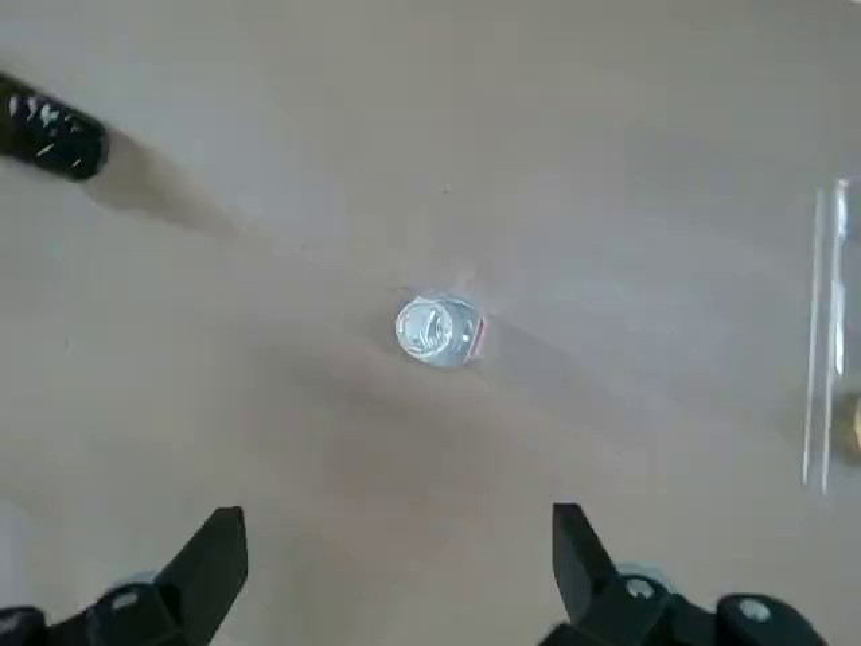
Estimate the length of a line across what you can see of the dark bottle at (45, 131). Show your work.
Physical span ≈ 7.8 cm
Edge pixels: (32, 163), (59, 102)
Span in the image = √((59 - 32)² + (163 - 102)²) = 67 px
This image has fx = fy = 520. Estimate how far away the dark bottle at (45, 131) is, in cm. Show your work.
Distance = focal length · physical span / span in the image = 520 · 7.8 / 67 = 60.5 cm
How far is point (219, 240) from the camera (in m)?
0.621
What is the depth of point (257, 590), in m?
0.600
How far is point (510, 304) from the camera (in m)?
0.552
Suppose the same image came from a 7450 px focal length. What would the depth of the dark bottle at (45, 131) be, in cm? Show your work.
Distance = focal length · physical span / span in the image = 7450 · 7.8 / 67 = 867.3 cm
